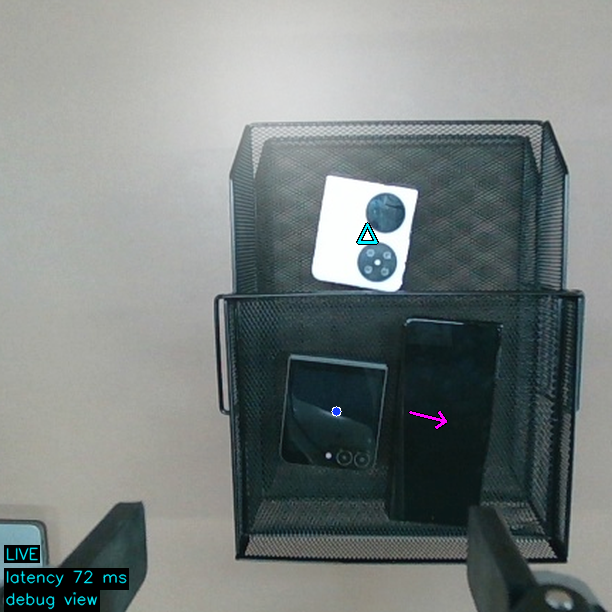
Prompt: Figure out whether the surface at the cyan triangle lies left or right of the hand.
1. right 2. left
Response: 1. right

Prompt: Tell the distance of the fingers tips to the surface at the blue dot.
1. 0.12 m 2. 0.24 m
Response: 2. 0.24 m

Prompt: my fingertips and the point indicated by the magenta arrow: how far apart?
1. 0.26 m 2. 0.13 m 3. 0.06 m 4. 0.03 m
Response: 1. 0.26 m

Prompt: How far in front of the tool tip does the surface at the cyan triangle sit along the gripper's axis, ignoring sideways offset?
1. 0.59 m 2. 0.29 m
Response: 2. 0.29 m

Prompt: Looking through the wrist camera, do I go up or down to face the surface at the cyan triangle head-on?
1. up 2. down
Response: 1. up

